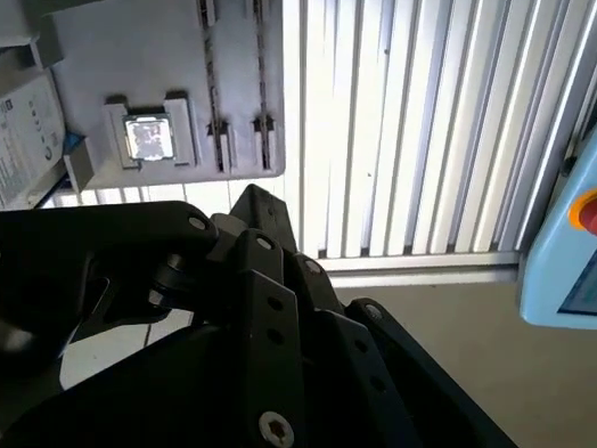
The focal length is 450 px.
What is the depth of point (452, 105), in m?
0.347
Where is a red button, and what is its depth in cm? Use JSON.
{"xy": [594, 211], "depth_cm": 33.4}
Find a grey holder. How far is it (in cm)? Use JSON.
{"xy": [3, 14], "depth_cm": 18.9}
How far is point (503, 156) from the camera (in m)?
0.368
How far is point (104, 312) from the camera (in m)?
0.099
